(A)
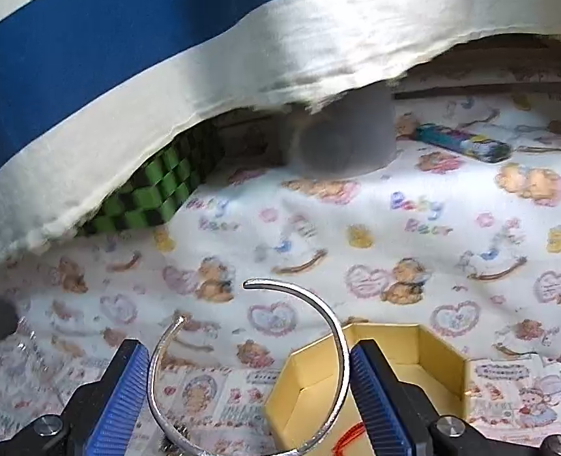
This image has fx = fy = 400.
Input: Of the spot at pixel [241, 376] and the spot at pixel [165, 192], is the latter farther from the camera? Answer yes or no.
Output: No
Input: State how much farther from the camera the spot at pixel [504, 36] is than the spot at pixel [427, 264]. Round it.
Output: ~6 cm
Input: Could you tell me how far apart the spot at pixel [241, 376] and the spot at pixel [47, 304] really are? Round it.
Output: ~20 cm
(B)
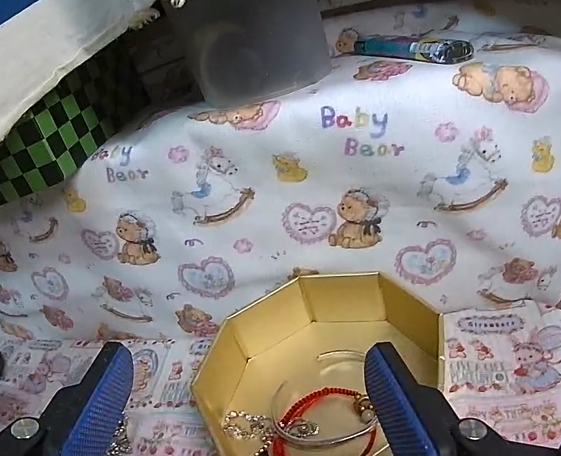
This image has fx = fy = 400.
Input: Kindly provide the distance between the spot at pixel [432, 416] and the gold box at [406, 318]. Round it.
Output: ~14 cm
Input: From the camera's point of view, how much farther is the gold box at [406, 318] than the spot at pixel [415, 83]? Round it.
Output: ~4 cm
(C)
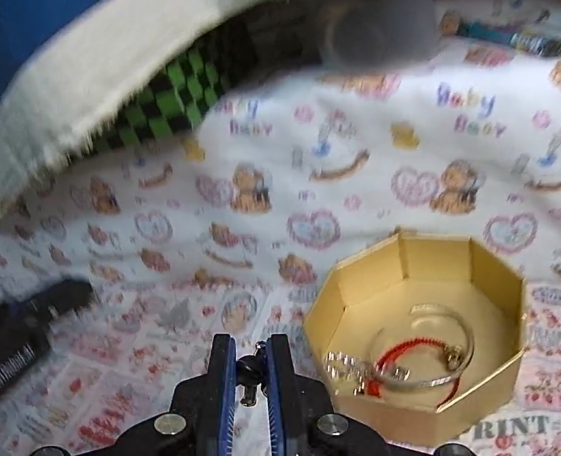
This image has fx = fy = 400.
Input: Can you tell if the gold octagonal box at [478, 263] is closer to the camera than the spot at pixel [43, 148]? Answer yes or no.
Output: No
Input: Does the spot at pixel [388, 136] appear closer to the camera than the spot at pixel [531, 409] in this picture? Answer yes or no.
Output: No
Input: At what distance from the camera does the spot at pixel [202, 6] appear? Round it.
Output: ~19 cm
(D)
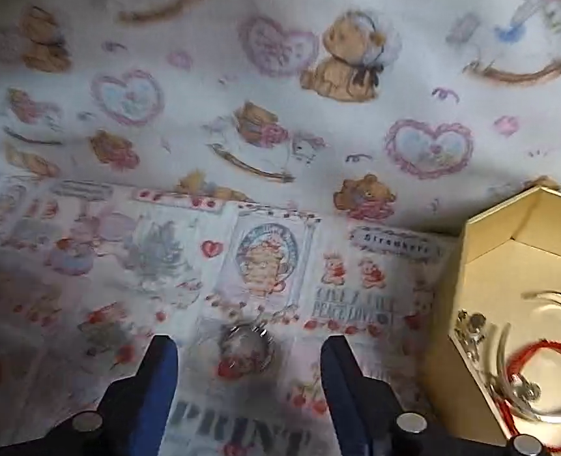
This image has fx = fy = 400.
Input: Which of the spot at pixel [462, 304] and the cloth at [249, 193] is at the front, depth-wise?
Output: The spot at pixel [462, 304]
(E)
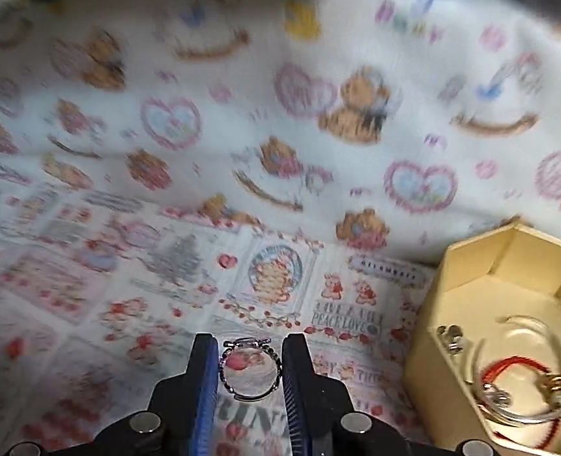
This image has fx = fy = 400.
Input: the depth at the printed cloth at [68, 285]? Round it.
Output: ~19 cm
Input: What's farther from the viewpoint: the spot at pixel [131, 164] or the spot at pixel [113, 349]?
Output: The spot at pixel [131, 164]
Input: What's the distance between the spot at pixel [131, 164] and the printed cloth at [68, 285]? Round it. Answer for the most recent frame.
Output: ~8 cm
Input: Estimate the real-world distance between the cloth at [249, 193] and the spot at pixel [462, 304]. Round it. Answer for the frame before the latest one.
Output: ~12 cm
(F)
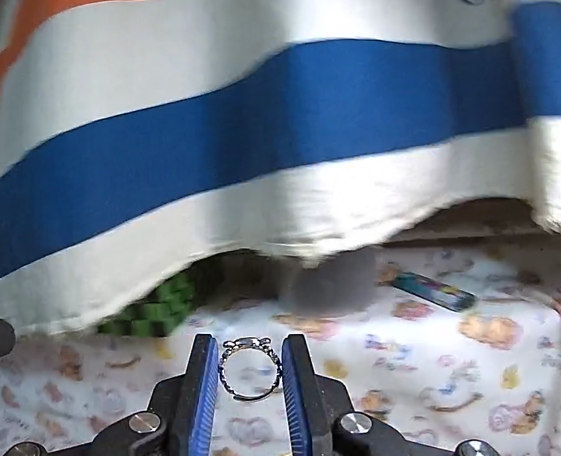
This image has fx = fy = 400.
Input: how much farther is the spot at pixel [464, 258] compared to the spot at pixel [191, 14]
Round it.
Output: ~10 cm
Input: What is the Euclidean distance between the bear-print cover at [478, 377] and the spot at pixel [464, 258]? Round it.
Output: ~13 cm
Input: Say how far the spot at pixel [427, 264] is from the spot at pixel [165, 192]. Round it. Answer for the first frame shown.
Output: ~17 cm
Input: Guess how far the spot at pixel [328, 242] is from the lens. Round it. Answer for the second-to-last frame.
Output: ~23 cm
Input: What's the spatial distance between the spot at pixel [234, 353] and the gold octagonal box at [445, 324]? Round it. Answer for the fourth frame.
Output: ~8 cm
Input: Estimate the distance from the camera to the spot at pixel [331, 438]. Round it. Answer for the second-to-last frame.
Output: ~8 cm
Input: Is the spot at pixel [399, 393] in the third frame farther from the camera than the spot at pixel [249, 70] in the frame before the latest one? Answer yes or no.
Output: Yes
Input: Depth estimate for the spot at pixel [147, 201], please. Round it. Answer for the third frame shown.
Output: ~30 cm
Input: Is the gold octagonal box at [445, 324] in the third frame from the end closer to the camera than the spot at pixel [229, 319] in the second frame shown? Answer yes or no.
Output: Yes
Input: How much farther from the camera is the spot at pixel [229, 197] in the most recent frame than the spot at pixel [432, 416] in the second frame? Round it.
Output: 19 cm
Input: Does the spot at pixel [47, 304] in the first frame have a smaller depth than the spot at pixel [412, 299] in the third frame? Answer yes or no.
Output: No
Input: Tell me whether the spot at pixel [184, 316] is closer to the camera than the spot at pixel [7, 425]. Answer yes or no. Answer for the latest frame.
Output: Yes
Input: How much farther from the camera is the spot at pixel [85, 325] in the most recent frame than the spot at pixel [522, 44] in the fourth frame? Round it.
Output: 10 cm
